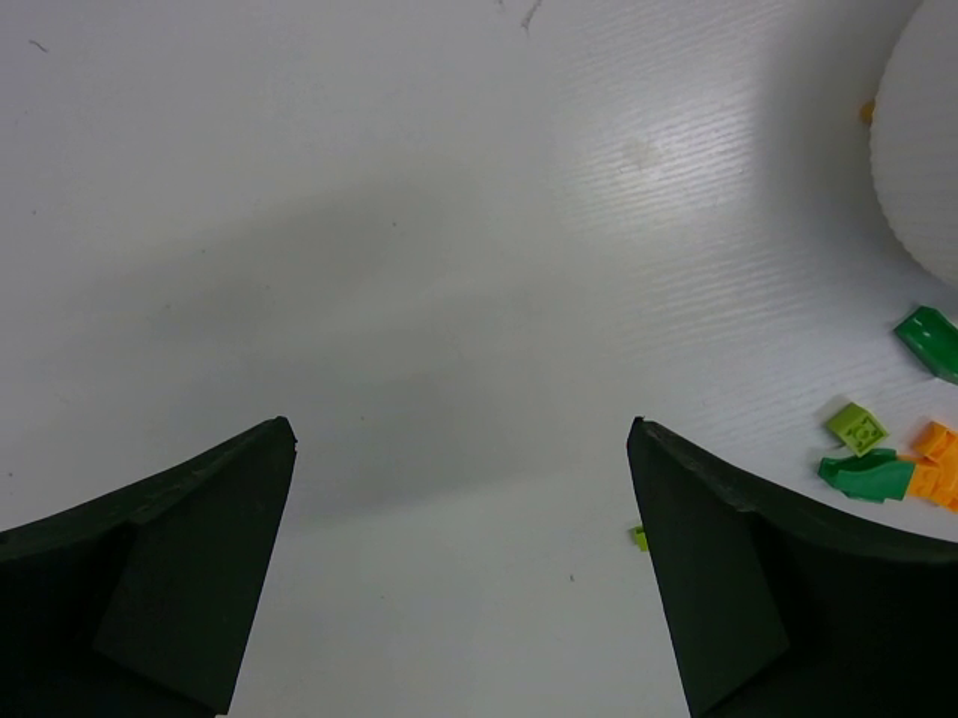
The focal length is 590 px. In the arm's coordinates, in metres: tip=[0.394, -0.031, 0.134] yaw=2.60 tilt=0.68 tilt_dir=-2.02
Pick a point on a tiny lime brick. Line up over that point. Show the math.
Tiny lime brick: pixel (853, 425)
Where the gripper would land: (489, 347)
Gap right in the picture: about 0.164 m
Gap up in the picture: about -0.034 m
Picture right, in the arm's axes = (cos(yaw), sin(yaw)) = (cos(2.60), sin(2.60)) = (-0.857, 0.516)
Picture up, in the arm's axes = (-sin(yaw), cos(yaw)) = (-0.516, -0.857)
Move = gap right * picture right + gap up * picture up = 0.164 * (-0.857, 0.516) + (-0.034) * (-0.516, -0.857) = (-0.123, 0.114) m
Goal = tip + move = (0.394, -0.031) + (-0.123, 0.114) = (0.271, 0.083) m
Distance to move = sqrt((-0.123)^2 + 0.114^2) = 0.168 m
Lined up already (within 0.02 m)? 0.168 >= 0.02, so no
